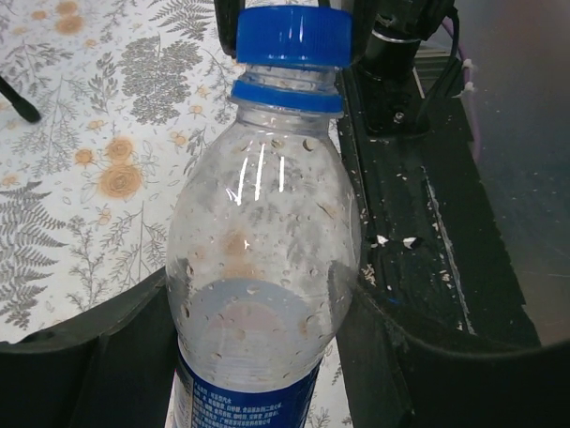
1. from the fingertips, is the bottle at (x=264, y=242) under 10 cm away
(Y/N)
Y
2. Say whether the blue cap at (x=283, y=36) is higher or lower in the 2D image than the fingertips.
higher
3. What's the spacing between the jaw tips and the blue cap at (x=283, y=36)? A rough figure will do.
about 9 cm
